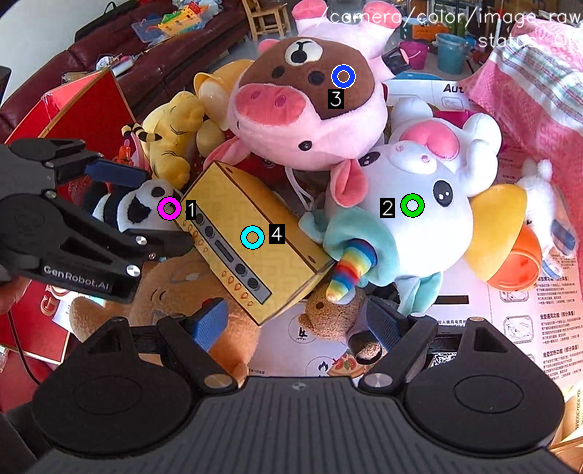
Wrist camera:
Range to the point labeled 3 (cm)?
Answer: approximately 16.7 centimeters
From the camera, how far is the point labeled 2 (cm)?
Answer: approximately 18.3 centimeters
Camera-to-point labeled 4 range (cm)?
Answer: approximately 17.1 centimeters
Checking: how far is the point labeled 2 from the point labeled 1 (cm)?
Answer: approximately 20.4 centimeters
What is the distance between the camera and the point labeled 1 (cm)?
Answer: approximately 22.8 centimeters
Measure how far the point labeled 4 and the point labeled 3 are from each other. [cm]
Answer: approximately 12.9 centimeters
